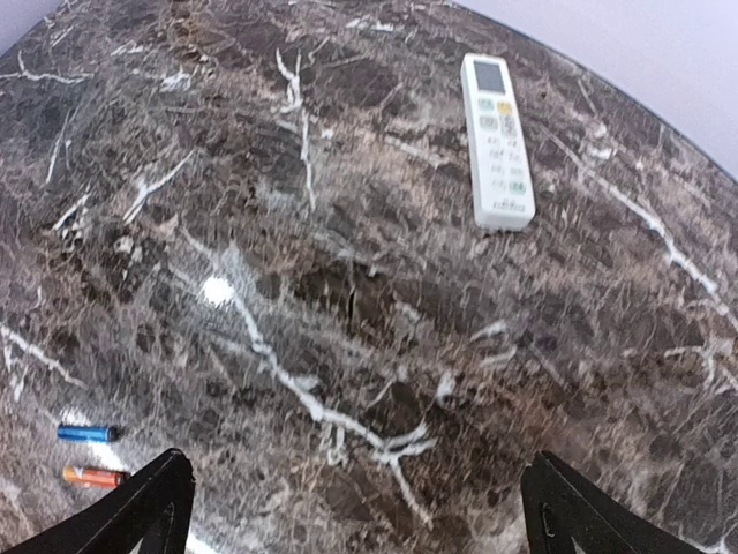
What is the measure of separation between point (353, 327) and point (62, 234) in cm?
23.0

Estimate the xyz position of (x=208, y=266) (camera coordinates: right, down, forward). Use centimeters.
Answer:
(-9.2, -0.7, 23.1)

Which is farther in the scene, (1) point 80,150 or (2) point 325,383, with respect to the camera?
(1) point 80,150

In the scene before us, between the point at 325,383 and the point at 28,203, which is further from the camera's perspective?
the point at 28,203

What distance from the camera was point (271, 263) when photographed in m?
0.231

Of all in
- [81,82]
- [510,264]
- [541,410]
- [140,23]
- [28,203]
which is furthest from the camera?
[140,23]

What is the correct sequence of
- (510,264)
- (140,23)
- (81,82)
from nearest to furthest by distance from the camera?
(510,264) → (81,82) → (140,23)

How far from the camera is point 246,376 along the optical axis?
208 mm

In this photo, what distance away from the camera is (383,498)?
18.6 cm

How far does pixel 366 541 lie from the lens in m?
0.177

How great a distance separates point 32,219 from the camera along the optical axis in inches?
9.71

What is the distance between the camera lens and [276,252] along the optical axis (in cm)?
23.4

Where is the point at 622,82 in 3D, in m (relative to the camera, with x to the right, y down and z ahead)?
(0.271, -0.200, 0.309)

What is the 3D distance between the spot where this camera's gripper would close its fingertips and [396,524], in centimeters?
11.8

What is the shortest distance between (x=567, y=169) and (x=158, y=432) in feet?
1.062

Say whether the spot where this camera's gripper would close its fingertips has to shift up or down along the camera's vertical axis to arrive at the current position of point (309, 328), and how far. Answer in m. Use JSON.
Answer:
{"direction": "up", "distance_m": 0.024}

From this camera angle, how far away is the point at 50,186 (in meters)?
0.258

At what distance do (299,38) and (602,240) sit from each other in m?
0.298

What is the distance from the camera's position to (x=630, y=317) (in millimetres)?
217

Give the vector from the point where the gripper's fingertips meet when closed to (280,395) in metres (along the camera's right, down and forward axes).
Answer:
(-0.042, 0.011, 0.111)

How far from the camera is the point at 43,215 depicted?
0.248 m

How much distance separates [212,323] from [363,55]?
0.796ft

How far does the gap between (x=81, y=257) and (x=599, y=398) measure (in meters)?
0.355

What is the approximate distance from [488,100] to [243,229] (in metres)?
0.191

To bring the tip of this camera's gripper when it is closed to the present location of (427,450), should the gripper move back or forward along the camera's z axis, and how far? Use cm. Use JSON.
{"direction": "forward", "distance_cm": 10.1}

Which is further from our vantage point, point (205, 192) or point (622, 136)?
point (622, 136)

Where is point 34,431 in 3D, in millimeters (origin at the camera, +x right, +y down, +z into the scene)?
(-219, 103, 191)
